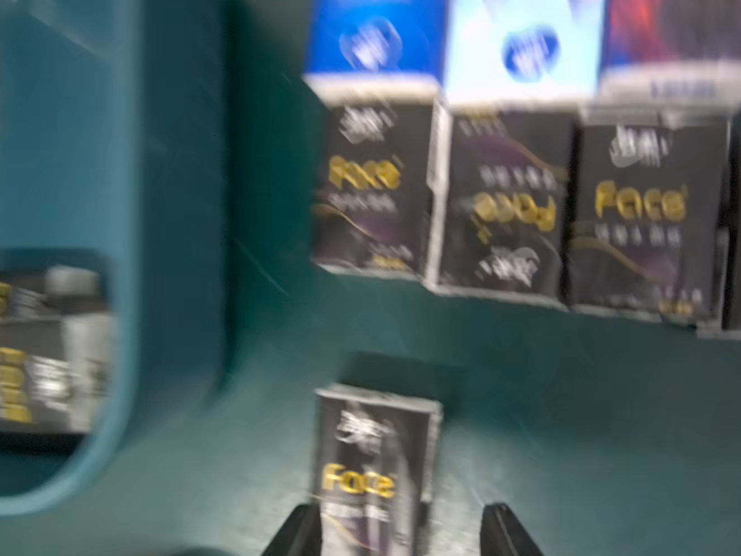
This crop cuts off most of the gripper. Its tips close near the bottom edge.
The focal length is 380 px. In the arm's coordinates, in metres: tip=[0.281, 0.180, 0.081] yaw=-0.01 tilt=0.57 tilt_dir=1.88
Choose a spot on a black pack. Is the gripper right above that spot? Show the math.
Black pack: pixel (642, 241)
Where the gripper would land: (409, 479)
Offset right in the picture ≈ 0.078 m
Offset up in the picture ≈ 0.078 m
Picture right, in the arm's axes = (cos(yaw), sin(yaw)) = (cos(-0.01), sin(-0.01)) = (1.000, -0.010)
Picture up, in the arm's axes = (-sin(yaw), cos(yaw)) = (0.010, 1.000)
Move = offset right * picture right + offset up * picture up = 0.078 * (1.000, -0.010) + 0.078 * (0.010, 1.000) = (0.079, 0.077) m
New position = tip + move = (0.281, 0.180) + (0.079, 0.077) = (0.360, 0.257) m
Length of the move = sqrt(0.079^2 + 0.077^2) = 0.110 m
Lined up (within 0.02 m)? 0.110 >= 0.02, so no
